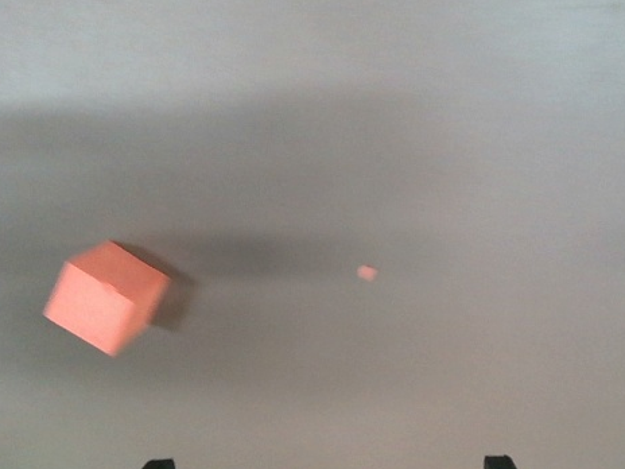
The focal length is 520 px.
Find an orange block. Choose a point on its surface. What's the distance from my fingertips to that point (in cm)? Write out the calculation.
Where the fingertips would meet: at (331, 464), depth ~ 16.4 cm
Orange block: at (107, 295), depth ~ 42.8 cm
Ahead = object depth - fingertip depth = 42.8 - 16.4 = 26.4 cm
Right of the fingertips ~ -20.3 cm
Down from the fingertips ~ -4.2 cm
Distance = sqrt(ahead**2 + right**2 + down**2) = sqrt(26.4**2 + (-20.3)**2 + (-4.2)**2) = 33.6 cm
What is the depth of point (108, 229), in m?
0.461
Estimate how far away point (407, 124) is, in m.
0.396
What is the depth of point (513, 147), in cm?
39.1
